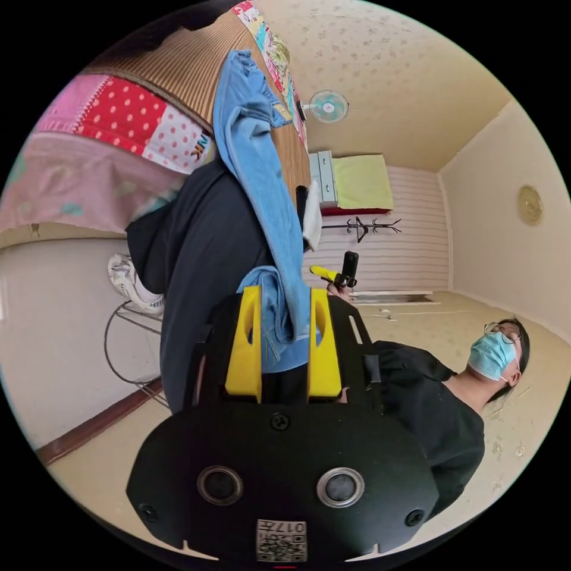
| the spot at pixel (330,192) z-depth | 2379mm |
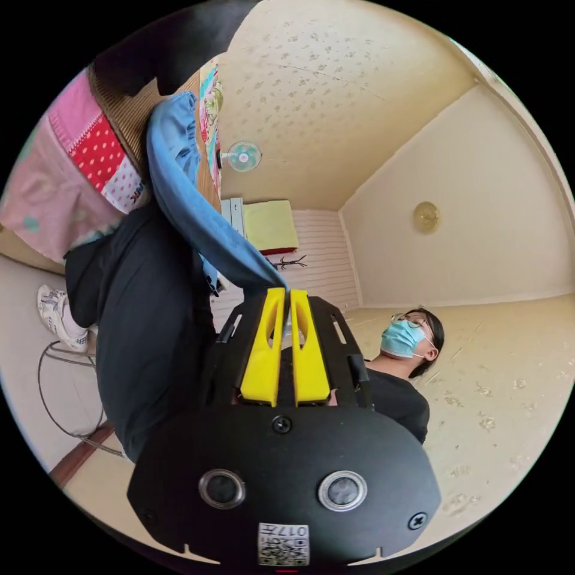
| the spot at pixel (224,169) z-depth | 1974mm |
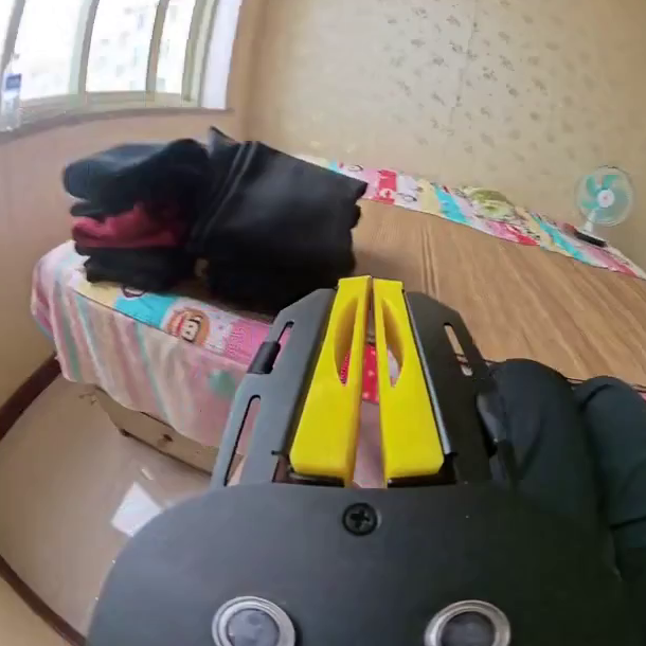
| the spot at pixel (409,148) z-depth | 1640mm |
